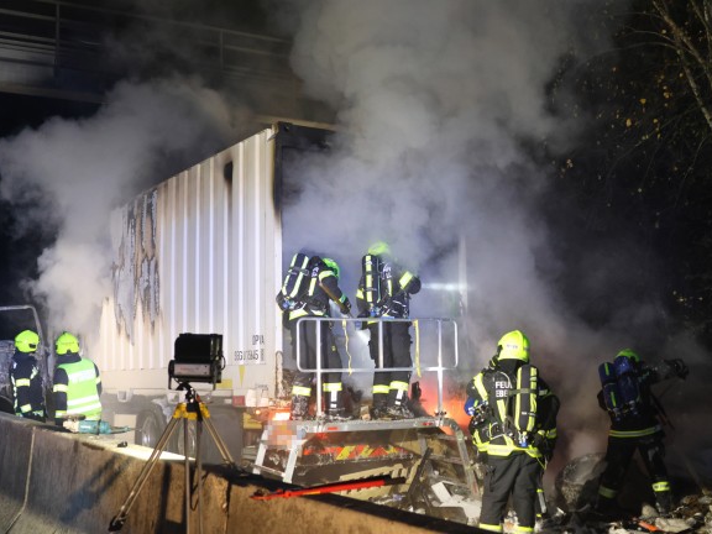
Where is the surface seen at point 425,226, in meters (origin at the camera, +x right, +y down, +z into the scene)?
(0.74, -0.43, 8.17)

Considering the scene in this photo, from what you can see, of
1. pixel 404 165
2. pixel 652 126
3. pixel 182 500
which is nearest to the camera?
pixel 182 500

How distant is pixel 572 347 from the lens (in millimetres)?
10529

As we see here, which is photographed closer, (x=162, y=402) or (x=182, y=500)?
(x=182, y=500)

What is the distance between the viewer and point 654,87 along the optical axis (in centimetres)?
976

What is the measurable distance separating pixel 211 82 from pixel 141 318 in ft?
22.7

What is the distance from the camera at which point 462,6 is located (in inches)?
355

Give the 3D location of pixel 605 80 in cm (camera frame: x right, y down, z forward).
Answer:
(337, -252, 1035)

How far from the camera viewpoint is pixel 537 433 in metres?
5.68

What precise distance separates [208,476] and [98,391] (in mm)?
4921

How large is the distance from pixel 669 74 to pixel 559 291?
11.0ft

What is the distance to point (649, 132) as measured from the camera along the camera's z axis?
32.1 feet

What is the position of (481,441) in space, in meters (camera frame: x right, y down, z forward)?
(0.93, 1.30, 5.69)

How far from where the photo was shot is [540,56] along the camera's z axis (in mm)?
9692

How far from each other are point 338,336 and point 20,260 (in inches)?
510

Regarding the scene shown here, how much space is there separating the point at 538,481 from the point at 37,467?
145 inches

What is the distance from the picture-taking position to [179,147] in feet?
49.1

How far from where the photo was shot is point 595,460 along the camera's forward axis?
7.87 meters

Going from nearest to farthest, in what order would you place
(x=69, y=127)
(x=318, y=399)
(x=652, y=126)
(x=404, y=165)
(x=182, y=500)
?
(x=182, y=500)
(x=318, y=399)
(x=404, y=165)
(x=652, y=126)
(x=69, y=127)

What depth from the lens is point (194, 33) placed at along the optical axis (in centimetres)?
1573

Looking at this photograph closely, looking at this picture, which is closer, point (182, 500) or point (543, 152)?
point (182, 500)

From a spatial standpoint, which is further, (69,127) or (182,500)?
(69,127)

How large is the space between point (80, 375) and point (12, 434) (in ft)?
5.65
